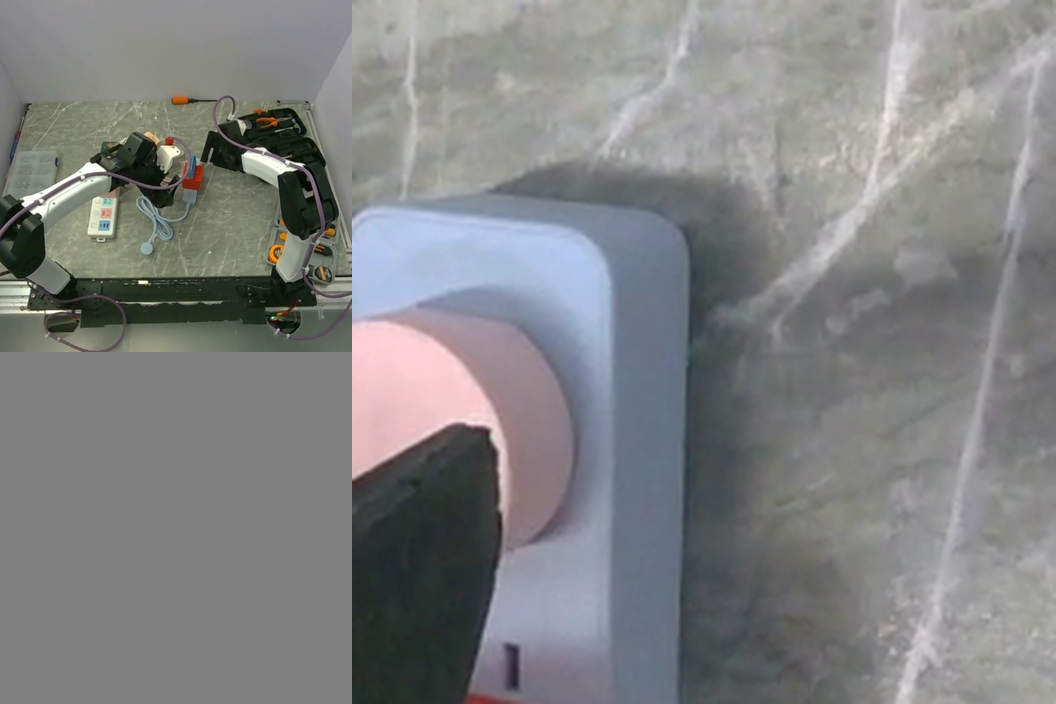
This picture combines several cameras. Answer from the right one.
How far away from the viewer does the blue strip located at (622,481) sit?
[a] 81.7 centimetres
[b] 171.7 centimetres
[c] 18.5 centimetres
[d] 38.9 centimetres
[c] 18.5 centimetres
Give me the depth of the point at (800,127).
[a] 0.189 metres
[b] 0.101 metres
[a] 0.189 metres
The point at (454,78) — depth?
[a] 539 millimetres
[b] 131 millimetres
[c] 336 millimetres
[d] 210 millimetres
[d] 210 millimetres
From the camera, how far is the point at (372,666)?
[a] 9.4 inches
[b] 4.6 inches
[b] 4.6 inches
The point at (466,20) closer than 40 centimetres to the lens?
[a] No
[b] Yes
[b] Yes
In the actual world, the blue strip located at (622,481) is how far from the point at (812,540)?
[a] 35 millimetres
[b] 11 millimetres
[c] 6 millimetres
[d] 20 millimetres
[a] 35 millimetres
